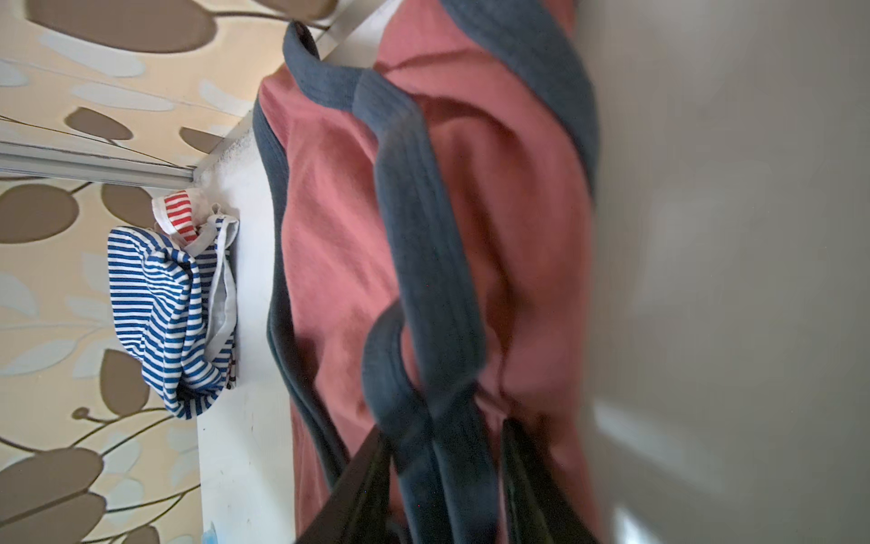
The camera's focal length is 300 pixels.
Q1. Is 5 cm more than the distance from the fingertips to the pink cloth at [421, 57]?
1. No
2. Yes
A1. 1.

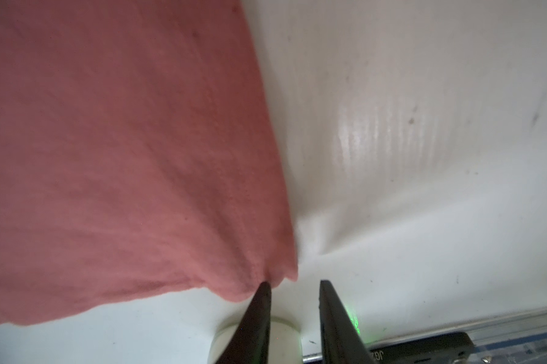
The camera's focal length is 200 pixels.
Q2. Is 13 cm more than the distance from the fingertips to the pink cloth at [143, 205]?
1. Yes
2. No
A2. 1.

